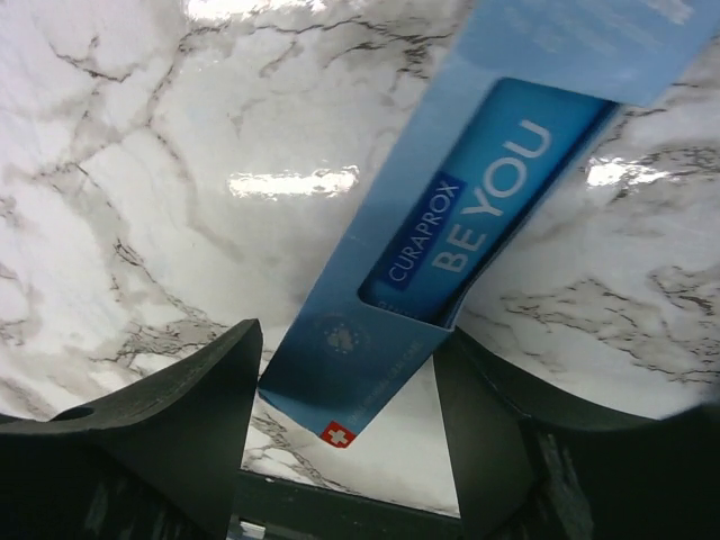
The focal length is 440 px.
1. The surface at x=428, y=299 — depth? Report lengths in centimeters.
12.4 centimeters
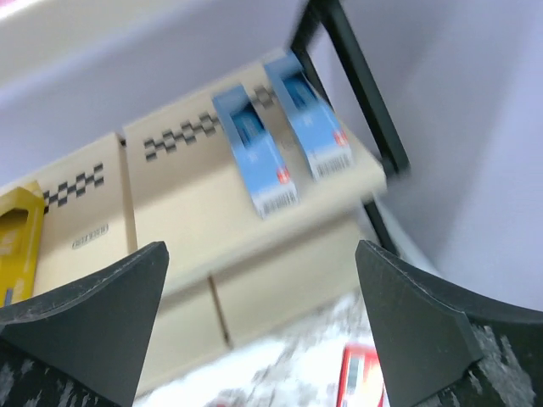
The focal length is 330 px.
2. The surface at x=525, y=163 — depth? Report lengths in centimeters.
25.7 centimeters
